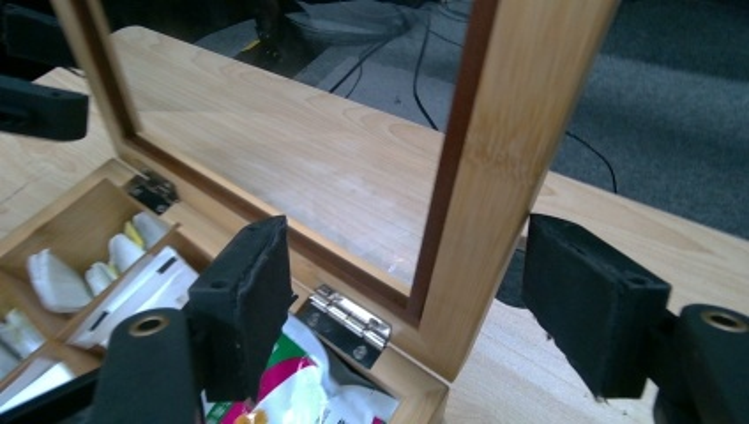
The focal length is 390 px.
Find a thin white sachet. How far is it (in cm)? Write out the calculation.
Pixel: (59, 283)
Opposite edges: (38, 300), (70, 269)
Span in pixels = sqrt((70 - 38)^2 + (300 - 269)^2) = 45 px
Physical span: about 2.3 cm
Distance from the camera = focal length * physical span / span in pixels = 390 * 2.3 / 45 = 19.9 cm
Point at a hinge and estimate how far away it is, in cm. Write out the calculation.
Pixel: (340, 320)
Opposite edges: (308, 300), (383, 350)
Span in pixels = sqrt((383 - 308)^2 + (350 - 300)^2) = 90 px
Physical span: about 3.8 cm
Distance from the camera = focal length * physical span / span in pixels = 390 * 3.8 / 90 = 16.5 cm
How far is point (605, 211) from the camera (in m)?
0.255
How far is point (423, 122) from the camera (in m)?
1.263
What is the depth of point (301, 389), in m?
0.155
